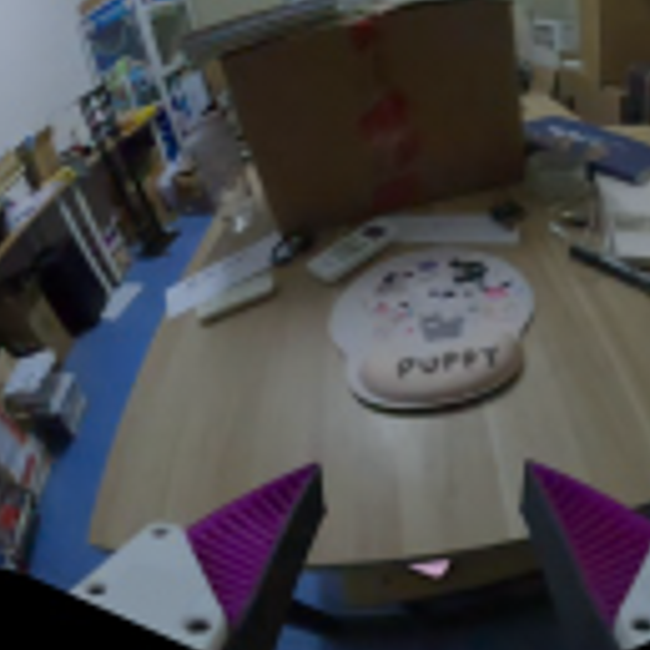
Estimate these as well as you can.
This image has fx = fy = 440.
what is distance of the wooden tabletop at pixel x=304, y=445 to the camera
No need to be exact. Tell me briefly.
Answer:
From where the picture was taken, the wooden tabletop at pixel x=304, y=445 is about 41cm away.
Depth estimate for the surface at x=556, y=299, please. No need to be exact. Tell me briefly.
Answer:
From the viewpoint of this photo, the surface at x=556, y=299 is 44cm away.
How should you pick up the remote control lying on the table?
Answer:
I should grip it gently across its narrow sides, taking care not to press its buttons.
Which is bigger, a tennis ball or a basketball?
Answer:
A basketball is bigger than a tennis ball.
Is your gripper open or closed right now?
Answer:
My gripper is open, with a wide gap between its two fingers.
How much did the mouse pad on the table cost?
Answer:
I can't tell what it cost just from looking at it.
